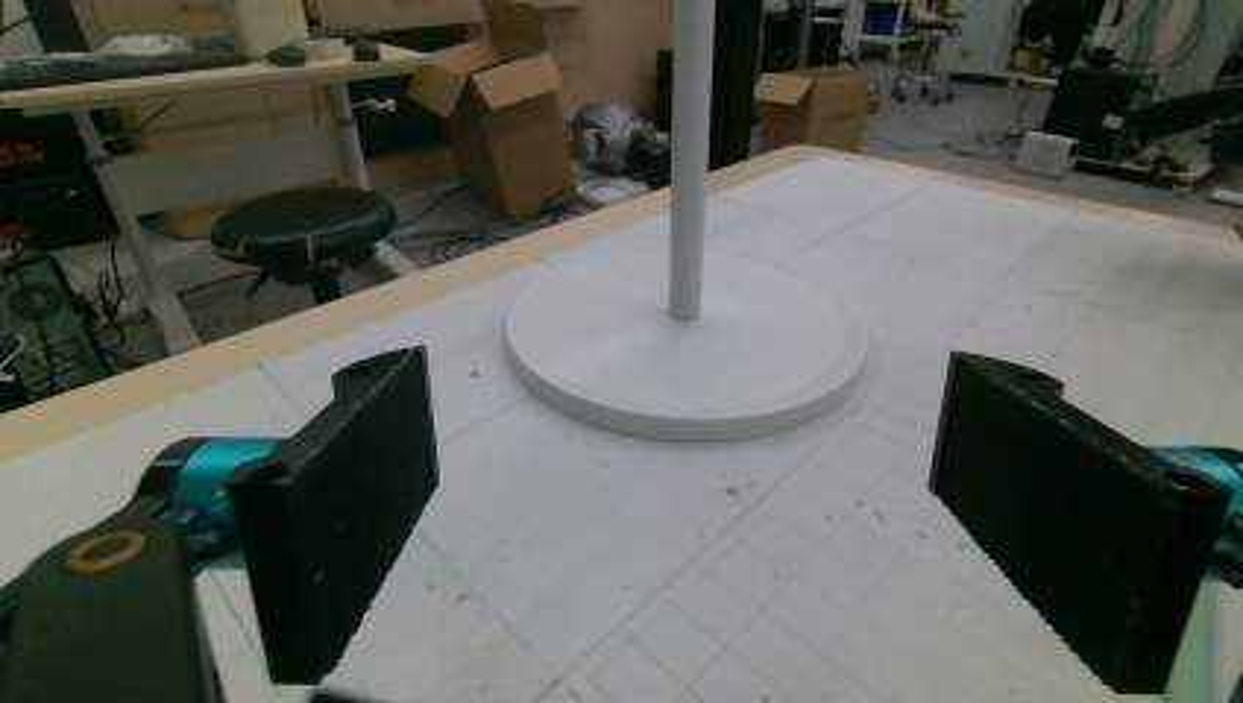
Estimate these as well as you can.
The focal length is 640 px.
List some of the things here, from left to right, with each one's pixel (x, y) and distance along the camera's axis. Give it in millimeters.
white desk: [139, 186]; 1563 mm
black round stool: [306, 235]; 1063 mm
cardboard box: [496, 95]; 2033 mm
white desk: [555, 558]; 237 mm
white round base stand: [769, 350]; 340 mm
cardboard box: [828, 106]; 2858 mm
office chair: [924, 27]; 4402 mm

